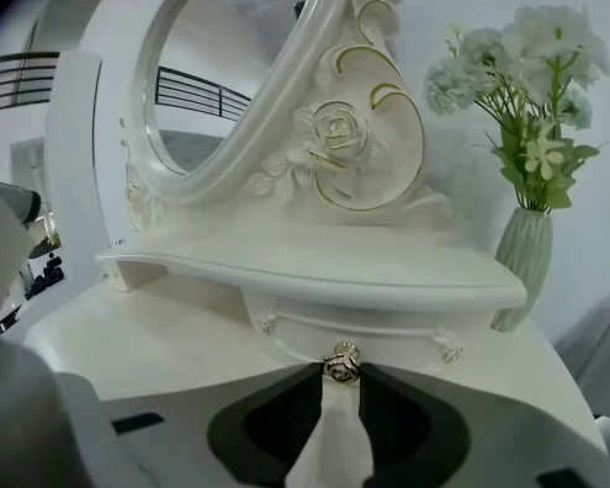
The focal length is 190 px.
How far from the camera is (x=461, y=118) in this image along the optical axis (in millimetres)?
121

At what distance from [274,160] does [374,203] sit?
132mm

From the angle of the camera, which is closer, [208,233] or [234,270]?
[234,270]

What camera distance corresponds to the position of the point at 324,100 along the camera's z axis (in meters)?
0.179

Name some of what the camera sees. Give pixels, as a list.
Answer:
- gold rose-shaped knob [340, 362]
- small drawer [369, 332]

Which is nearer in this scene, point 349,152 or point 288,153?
point 349,152

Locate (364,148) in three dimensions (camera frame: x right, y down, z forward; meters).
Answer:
(0.054, -0.095, 0.169)

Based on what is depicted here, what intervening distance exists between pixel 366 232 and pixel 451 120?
0.140 m

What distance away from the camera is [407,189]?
0.167 m

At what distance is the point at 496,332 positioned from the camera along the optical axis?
116 millimetres

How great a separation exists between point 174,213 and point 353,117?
1.180 ft

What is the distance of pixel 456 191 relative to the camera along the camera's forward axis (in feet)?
0.487

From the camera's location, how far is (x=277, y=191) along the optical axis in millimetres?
238

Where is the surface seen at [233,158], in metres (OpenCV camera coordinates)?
(-0.095, -0.113, 0.239)

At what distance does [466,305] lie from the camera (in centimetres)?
6.4

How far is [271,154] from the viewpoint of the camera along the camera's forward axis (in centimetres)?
22.7

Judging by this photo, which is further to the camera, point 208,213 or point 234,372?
point 208,213

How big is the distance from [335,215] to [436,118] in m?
0.145
